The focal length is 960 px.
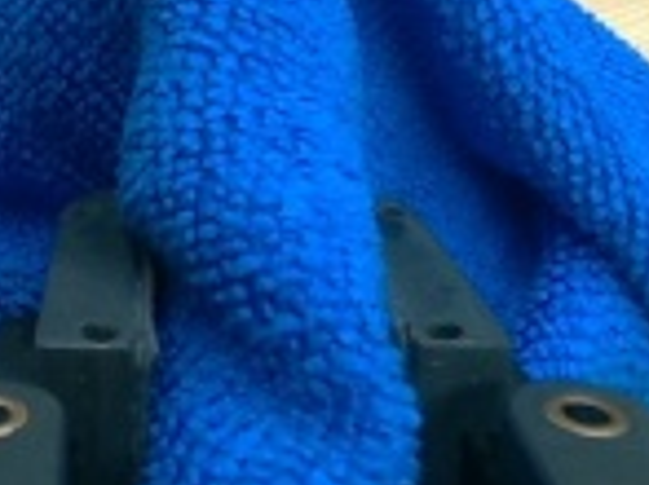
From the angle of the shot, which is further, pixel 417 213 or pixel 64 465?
pixel 417 213

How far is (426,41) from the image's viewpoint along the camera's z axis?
0.335ft

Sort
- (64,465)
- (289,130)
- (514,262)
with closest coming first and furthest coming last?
(64,465)
(289,130)
(514,262)

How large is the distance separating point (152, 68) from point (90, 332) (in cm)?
2.6

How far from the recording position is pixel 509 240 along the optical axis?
4.25 inches

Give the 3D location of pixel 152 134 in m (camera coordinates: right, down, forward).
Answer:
(-0.016, -0.010, 0.085)

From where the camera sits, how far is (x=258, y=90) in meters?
0.087

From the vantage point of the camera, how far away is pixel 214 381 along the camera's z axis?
0.080 m

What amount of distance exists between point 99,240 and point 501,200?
1.72 inches

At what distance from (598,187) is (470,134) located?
0.013 metres

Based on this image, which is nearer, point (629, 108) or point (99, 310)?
point (99, 310)

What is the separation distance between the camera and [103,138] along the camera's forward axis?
0.102m

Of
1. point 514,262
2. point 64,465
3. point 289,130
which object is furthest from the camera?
point 514,262

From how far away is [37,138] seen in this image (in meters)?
0.103

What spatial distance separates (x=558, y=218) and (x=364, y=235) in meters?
0.027

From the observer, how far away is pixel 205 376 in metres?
0.080

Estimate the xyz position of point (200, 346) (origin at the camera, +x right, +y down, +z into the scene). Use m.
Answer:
(-0.011, 0.009, 0.082)

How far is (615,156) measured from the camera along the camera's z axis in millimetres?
101

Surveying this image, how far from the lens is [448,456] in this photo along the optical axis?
8.1 centimetres

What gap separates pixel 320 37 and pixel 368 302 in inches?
1.08

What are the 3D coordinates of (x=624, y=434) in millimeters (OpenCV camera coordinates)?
(20, 13, 73)

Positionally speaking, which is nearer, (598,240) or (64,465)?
(64,465)
